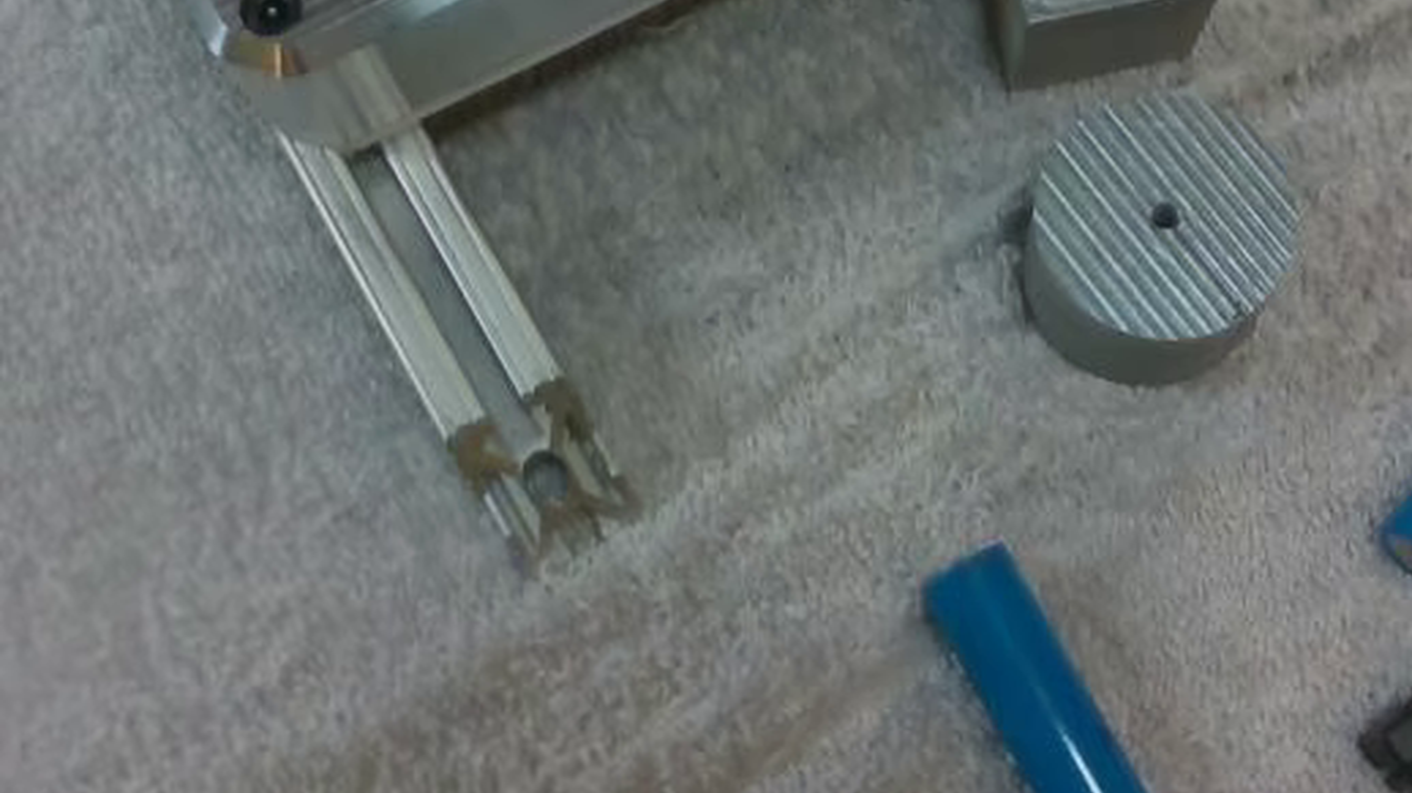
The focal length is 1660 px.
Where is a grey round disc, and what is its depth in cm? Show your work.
Position in the image: (1159, 246)
Edge pixels: (1079, 362), (1226, 114)
Apparent size = sqrt((1226 - 1079)^2 + (362 - 114)^2) = 288 px
Real size: about 5.4 cm
Depth = focal length * real size / apparent size = 1660 * 5.4 / 288 = 31.1 cm
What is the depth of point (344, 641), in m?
0.313
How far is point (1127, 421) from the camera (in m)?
0.328
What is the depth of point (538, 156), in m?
0.338
